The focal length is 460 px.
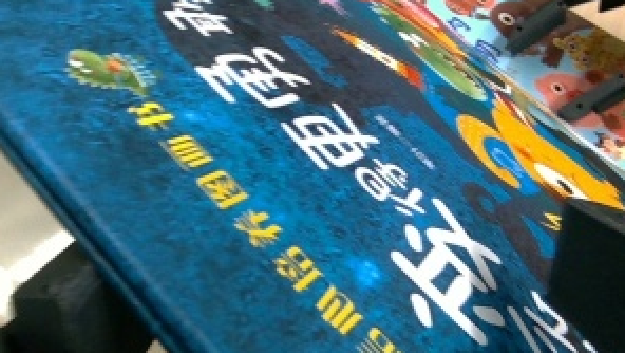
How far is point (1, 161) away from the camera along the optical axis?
24.9 cm

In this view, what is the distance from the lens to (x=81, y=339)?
64 mm

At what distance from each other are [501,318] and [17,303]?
85 mm

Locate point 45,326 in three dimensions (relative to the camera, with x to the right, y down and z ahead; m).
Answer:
(-0.037, 0.021, 0.063)

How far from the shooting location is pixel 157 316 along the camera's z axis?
0.06 m

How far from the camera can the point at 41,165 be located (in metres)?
0.07

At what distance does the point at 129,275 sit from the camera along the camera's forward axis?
2.40 inches

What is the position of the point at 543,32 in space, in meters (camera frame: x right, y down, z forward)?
(0.153, -0.095, 0.300)

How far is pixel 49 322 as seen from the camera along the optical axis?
0.204 feet

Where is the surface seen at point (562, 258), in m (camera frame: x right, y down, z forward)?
(0.052, 0.017, 0.093)

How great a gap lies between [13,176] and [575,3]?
1.139 ft

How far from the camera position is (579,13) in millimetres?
388

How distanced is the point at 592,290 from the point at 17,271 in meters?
0.24

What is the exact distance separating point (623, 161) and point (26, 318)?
0.33 meters

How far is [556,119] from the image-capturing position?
0.920 ft

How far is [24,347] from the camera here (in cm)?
6.4
